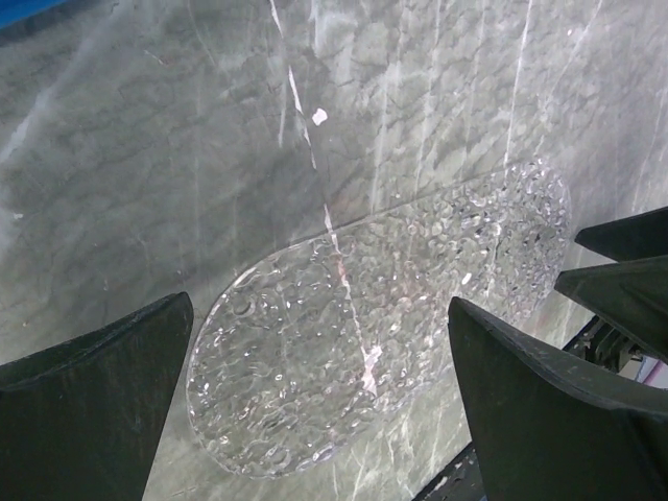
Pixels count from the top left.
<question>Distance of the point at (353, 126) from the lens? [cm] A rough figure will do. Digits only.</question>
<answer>20</answer>
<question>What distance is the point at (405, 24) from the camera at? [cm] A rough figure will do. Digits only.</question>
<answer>21</answer>
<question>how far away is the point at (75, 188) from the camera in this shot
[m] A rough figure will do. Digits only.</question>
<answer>0.14</answer>
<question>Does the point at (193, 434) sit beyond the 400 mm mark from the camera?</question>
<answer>nope</answer>
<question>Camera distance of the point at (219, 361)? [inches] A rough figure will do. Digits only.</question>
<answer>7</answer>
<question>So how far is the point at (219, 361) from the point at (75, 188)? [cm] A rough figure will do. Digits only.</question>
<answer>9</answer>
